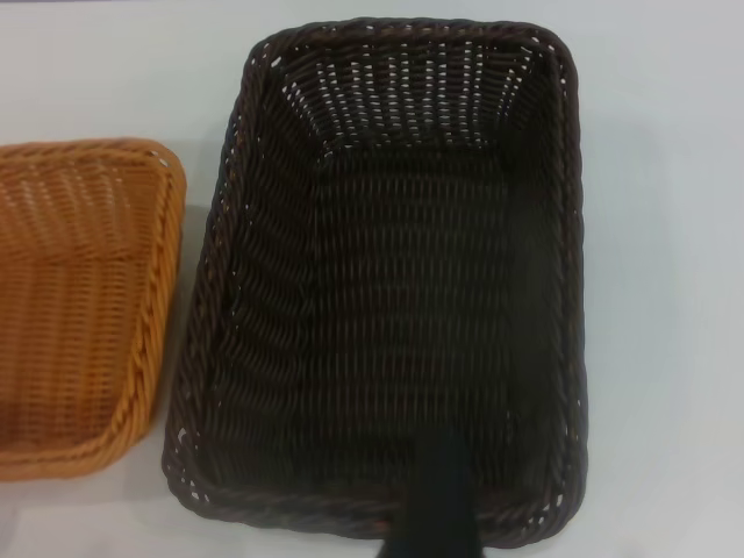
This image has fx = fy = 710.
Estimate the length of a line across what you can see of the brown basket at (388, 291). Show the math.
Real size ≈ 19.9 cm
Edge pixels: (199, 265), (581, 289)
Apparent size = √((581 - 199)² + (289 - 265)²) = 383 px
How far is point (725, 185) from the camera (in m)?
0.486
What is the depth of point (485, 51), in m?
0.434
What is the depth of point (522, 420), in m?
0.379
